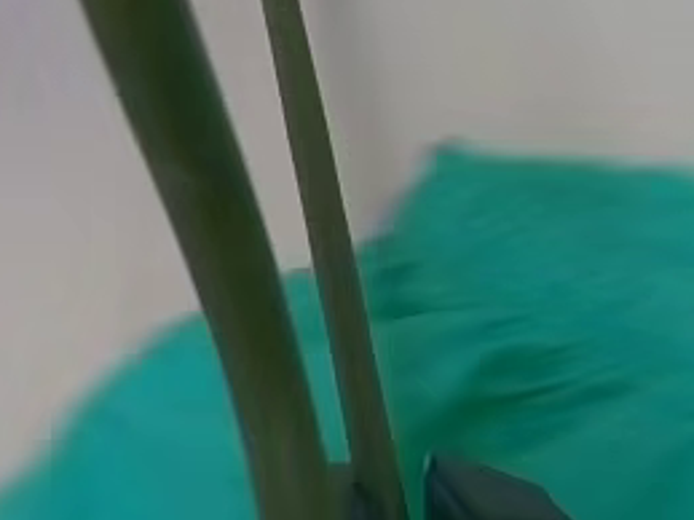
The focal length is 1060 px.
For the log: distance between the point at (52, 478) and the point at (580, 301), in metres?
0.113m
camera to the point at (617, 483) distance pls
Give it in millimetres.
177mm.
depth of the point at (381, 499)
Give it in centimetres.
About 8.8cm from the camera.
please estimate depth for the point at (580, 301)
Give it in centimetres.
Roughly 20.2cm.
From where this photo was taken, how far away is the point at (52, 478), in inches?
Around 8.5in.
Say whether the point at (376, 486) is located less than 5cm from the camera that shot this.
No.
